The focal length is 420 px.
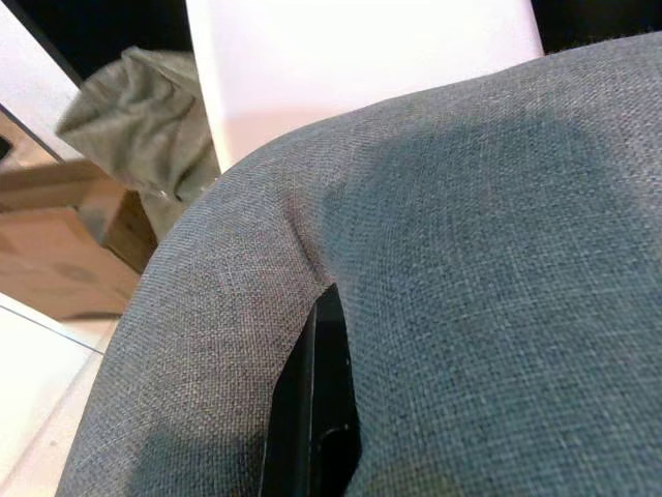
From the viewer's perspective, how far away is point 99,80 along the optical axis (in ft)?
1.867

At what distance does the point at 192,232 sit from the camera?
116 mm

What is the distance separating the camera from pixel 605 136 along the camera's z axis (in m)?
0.077

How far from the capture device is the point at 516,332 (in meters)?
0.061

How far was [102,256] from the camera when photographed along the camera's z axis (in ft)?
2.725

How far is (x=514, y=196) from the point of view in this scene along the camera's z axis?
0.074m

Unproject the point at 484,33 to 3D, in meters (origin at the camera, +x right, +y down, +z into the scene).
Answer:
(0.153, -0.208, 0.416)

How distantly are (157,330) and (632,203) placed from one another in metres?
0.096

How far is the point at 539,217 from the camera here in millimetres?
70

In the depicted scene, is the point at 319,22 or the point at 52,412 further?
the point at 52,412

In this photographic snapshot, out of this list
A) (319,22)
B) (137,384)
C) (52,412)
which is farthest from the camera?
(52,412)

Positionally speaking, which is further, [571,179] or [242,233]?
[242,233]

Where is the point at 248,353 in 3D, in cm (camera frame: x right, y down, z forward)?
(-1.7, 2.3, 8.9)

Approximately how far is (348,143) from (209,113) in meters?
0.344

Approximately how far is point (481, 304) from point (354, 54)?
42.7cm

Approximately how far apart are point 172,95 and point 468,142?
1.795ft

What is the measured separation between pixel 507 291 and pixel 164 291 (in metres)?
0.078

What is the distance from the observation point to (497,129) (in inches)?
3.45

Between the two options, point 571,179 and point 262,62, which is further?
point 262,62

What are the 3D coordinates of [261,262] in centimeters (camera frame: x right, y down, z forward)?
(-1.7, 0.5, 10.5)

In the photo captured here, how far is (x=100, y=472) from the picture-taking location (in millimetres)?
80

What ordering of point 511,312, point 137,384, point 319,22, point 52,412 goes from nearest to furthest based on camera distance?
point 511,312 < point 137,384 < point 319,22 < point 52,412

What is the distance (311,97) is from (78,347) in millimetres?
915
